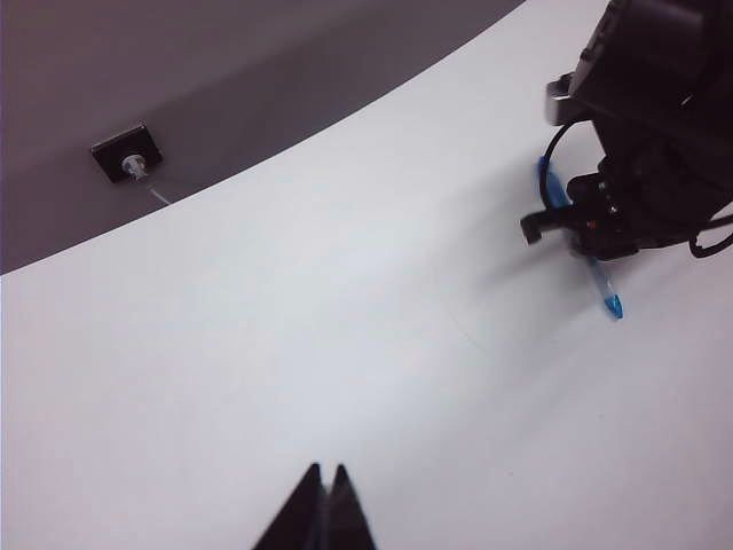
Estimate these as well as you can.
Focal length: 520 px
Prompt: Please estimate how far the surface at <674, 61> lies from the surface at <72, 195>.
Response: 33.3 inches

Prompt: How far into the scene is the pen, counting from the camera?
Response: 16.0 inches

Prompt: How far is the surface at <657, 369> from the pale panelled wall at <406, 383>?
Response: No pale panelled wall visible

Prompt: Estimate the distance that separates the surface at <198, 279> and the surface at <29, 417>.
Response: 5.6 inches

